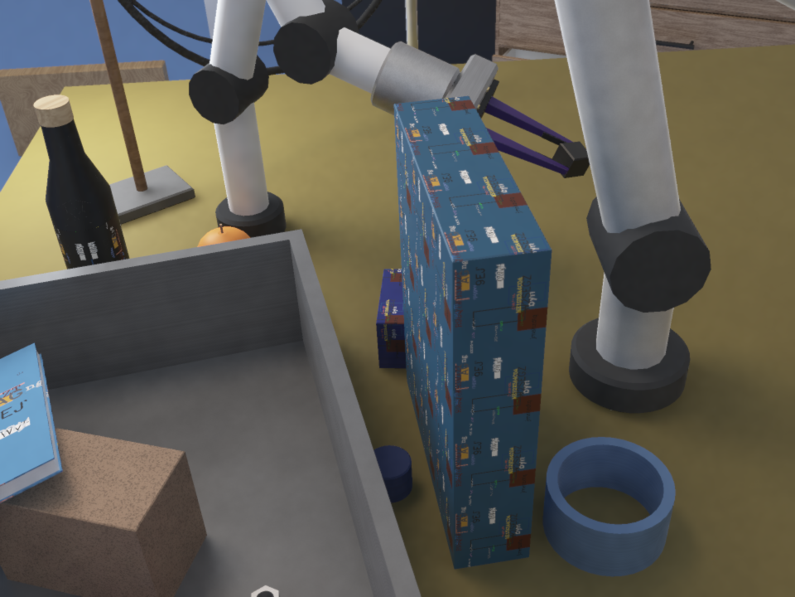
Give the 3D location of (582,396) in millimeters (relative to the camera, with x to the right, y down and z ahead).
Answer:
(164, 87, 798)

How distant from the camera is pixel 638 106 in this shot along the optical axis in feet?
2.052

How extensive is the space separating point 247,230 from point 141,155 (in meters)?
0.298

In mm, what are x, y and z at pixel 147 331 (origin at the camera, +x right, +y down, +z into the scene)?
(-228, 30, 821)

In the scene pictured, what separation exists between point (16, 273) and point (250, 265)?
34.2cm

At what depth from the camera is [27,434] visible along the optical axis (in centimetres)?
62.3

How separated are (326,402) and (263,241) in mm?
165

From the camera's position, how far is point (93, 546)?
60.4cm

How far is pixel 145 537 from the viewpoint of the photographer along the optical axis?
59.2 centimetres

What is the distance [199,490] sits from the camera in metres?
0.726

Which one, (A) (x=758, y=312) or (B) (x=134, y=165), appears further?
(B) (x=134, y=165)

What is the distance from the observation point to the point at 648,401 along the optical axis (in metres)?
0.766

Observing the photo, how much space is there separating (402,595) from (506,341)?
157 mm

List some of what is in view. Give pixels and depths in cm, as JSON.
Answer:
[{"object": "block", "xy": [572, 158], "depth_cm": 81.6}]

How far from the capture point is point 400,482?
0.699m

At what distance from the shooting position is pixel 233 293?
0.821m

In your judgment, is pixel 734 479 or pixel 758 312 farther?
pixel 758 312

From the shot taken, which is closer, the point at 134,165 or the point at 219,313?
the point at 219,313
